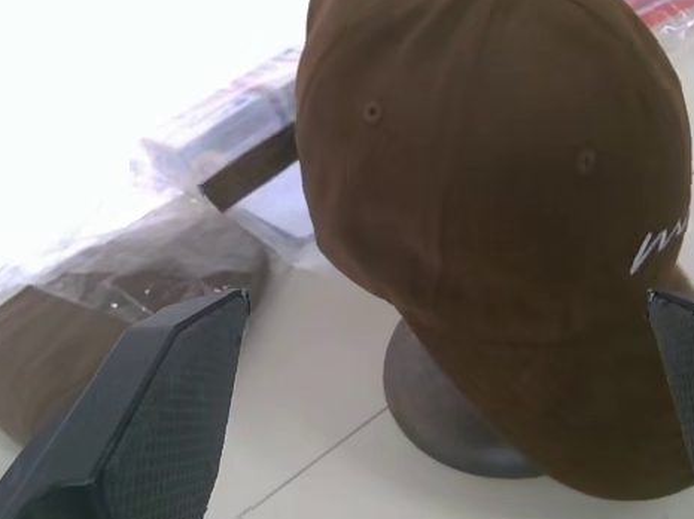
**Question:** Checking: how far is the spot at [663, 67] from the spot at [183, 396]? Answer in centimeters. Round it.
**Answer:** 17 centimeters

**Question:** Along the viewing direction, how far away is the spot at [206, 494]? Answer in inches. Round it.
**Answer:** 3 inches

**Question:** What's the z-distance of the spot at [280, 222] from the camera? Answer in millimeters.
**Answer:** 436 millimeters

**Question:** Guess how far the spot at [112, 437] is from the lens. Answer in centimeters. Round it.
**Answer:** 6 centimeters

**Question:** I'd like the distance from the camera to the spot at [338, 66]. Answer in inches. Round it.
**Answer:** 8 inches

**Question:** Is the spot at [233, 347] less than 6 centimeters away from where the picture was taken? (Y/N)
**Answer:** N

